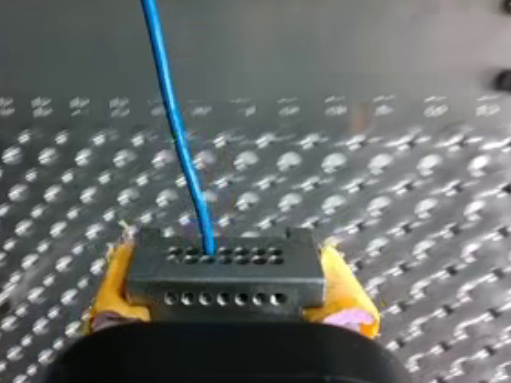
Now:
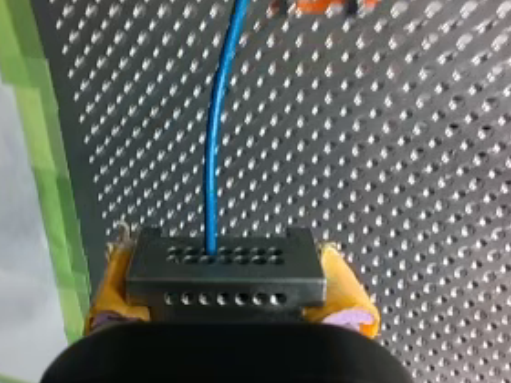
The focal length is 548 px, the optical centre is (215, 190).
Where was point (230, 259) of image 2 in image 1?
on the gripper
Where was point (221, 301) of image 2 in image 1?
moved
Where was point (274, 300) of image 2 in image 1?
moved
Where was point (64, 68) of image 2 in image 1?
out of view
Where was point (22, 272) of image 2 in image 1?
out of view
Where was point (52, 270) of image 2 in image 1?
out of view
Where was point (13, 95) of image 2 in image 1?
out of view
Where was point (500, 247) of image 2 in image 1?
out of view
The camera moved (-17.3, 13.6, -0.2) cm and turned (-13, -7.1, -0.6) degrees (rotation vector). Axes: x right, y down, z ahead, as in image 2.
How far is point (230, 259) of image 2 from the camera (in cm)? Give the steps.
Same point in image 1: it moves with the camera, so can't triangulate
Depth ≈ 11.8 cm
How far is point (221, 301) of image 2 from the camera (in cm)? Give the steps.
Same point in image 1: it moved, so can't triangulate
Depth ≈ 11.2 cm
